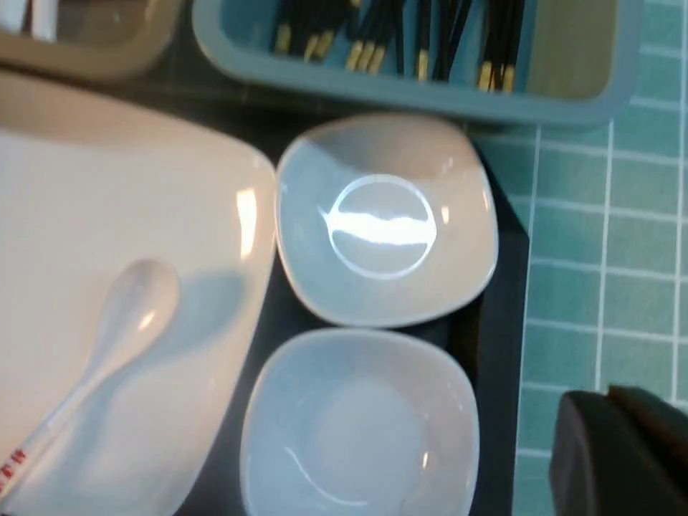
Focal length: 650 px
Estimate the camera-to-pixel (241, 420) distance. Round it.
38 cm
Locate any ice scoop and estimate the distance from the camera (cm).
I can't tell, because I don't see any ice scoop.
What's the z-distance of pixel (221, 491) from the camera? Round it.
37 cm
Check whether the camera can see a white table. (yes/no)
no
